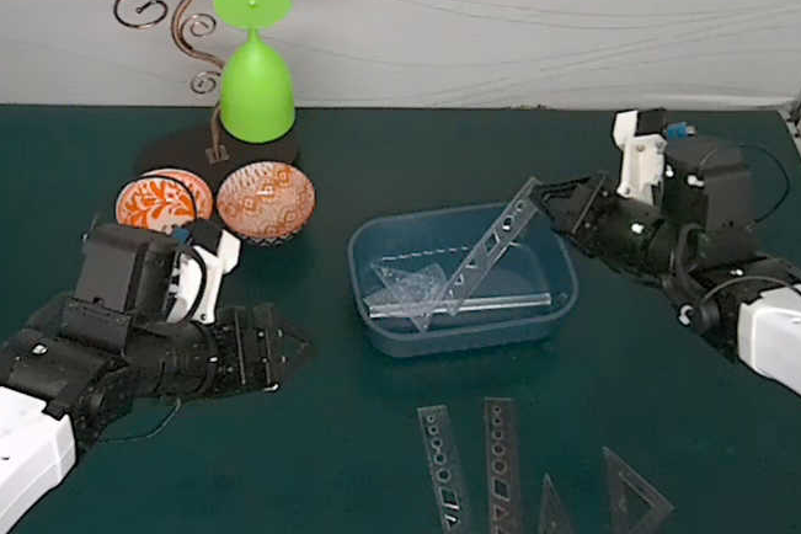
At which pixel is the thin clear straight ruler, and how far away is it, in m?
(420, 305), 1.024 m
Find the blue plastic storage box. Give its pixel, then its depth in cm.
(463, 277), 91.0 cm
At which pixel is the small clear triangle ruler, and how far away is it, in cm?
(636, 506), 89.3 cm
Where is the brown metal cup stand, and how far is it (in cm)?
(208, 147), 115.5 cm
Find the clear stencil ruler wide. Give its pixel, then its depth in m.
(436, 422), 0.947 m
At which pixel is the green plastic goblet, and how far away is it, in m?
(256, 89), 0.931 m
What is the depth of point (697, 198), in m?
0.697
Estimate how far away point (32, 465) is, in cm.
52.5
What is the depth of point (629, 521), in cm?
88.0
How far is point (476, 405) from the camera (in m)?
0.961
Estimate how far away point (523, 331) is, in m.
0.984
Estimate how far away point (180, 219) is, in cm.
110.4
